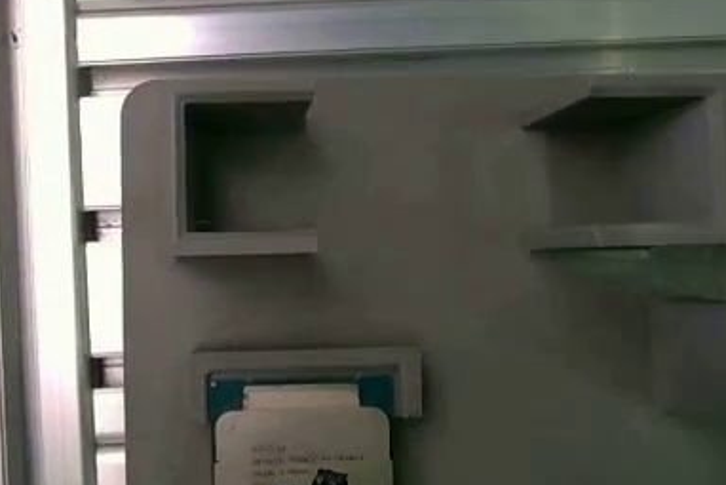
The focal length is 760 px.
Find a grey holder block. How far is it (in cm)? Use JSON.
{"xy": [639, 155], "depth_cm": 19.3}
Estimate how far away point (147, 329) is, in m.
0.20
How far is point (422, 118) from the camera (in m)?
0.20
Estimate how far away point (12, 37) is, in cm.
20.9
